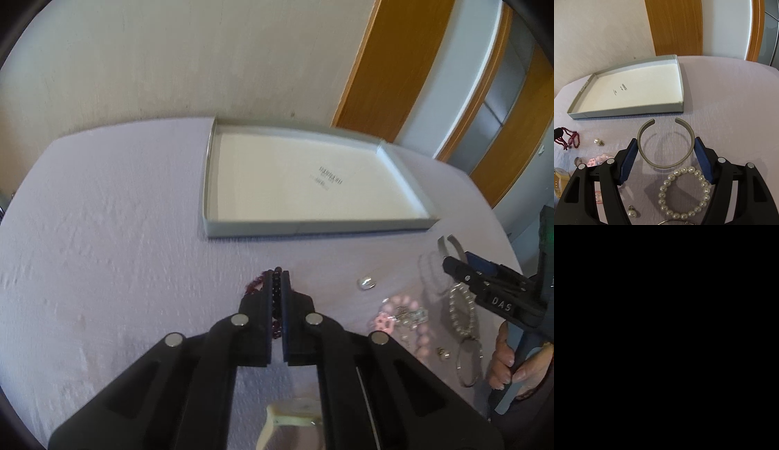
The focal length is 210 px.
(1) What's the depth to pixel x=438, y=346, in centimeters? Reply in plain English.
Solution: Pixel x=438, y=346 sits 15.2 cm from the camera.
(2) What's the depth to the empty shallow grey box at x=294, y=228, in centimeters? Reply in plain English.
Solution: The empty shallow grey box at x=294, y=228 sits 18.8 cm from the camera.
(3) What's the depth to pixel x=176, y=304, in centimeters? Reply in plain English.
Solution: Pixel x=176, y=304 sits 14.3 cm from the camera.
